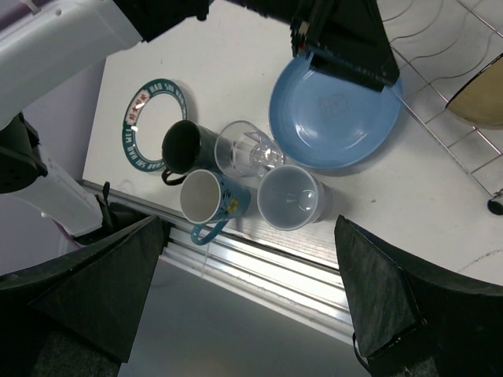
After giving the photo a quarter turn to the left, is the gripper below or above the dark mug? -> above
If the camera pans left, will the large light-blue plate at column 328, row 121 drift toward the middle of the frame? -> no
